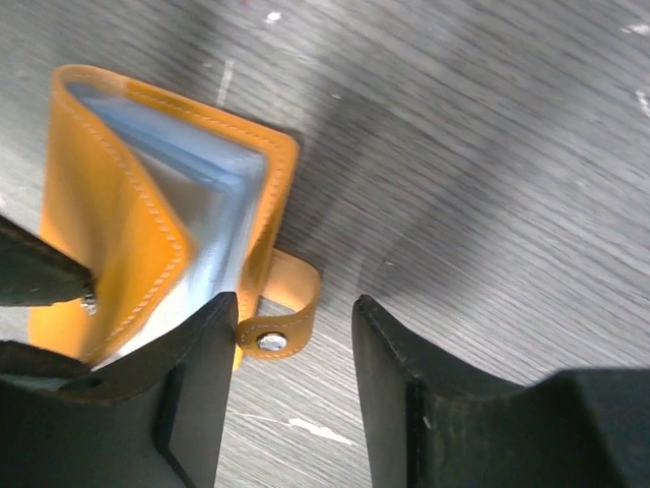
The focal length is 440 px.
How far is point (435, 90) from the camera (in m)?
0.116
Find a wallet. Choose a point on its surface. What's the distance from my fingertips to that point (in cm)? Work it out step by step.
Where the fingertips would meet: pixel (291, 303), depth ≈ 14.9 cm
Wallet: pixel (170, 173), depth ≈ 12.5 cm
Ahead = object depth - fingertip depth = 12.5 - 14.9 = -2.4 cm
Right of the fingertips ≈ -3.4 cm
Down from the fingertips ≈ -4.0 cm
Distance = √(ahead² + right² + down²) = √((-2.4)² + (-3.4)² + (-4.0)²) = 5.8 cm
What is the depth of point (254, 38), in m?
0.121
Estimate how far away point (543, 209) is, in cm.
12.3
